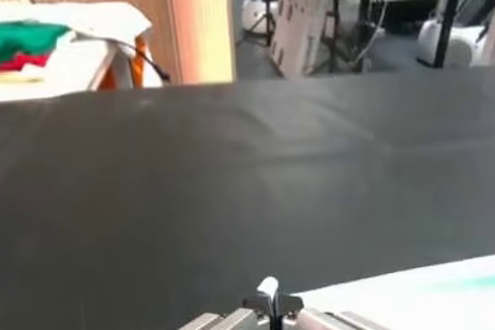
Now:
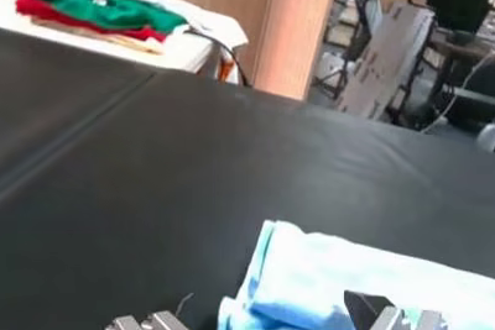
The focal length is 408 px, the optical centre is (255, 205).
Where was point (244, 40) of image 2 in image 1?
[146, 24]
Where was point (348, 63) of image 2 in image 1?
[270, 4]
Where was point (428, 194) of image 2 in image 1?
[377, 151]
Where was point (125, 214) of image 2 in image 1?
[26, 321]
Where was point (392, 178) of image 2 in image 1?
[333, 145]
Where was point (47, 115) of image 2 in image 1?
out of view
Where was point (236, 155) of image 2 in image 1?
[151, 182]
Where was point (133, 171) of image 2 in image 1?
[29, 253]
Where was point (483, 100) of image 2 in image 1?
out of view
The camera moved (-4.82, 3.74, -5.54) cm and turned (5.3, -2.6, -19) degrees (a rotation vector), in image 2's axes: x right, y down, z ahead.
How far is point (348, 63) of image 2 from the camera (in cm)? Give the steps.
In image 1: (270, 4)
Lens distortion: small
Corrected for the turn = (270, 4) rotated by (-5.3, 2.6, 19) degrees = (344, 65)
Shift in x = 344 - 348 = -4 px, too small to triangulate
Depth by eye ≈ 338.4 cm
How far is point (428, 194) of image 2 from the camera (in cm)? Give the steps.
In image 1: (377, 151)
Lens distortion: small
Corrected for the turn = (377, 151) rotated by (-5.3, 2.6, 19) degrees = (402, 234)
Shift in y = 234 - 194 = 40 px
Pixels from centre = 234 - 205 = 29 px
Depth = (focal length * move down - pixels from centre * move ahead) / shift = (408 * 3.74 - 29 * (-5.54)) / 40 = (1525.92 - (-160.66)) / 40 = 1686.58 / 40 = 42.2 cm
